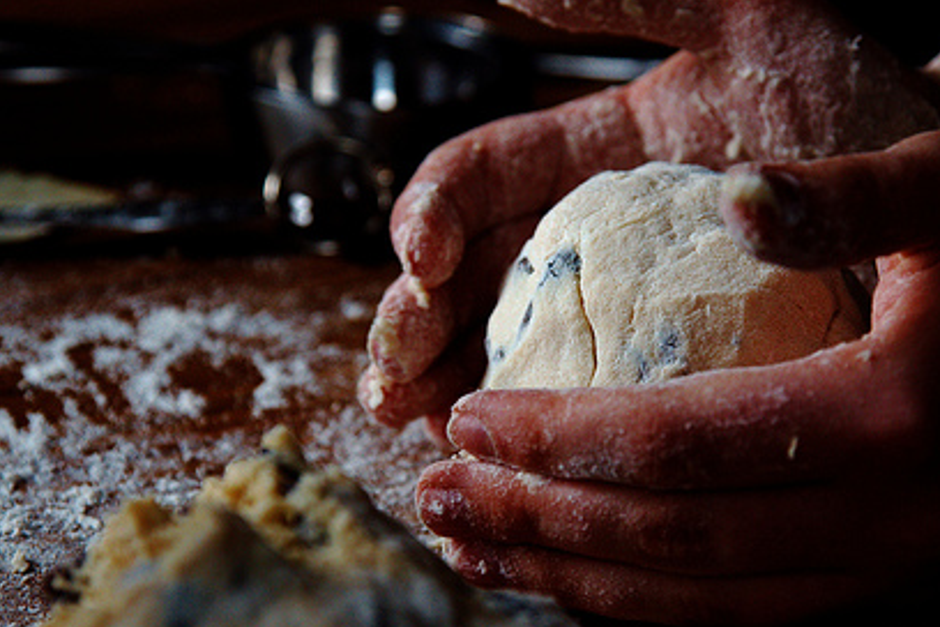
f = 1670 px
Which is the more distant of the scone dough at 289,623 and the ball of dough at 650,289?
ball of dough
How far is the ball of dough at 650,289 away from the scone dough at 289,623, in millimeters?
110
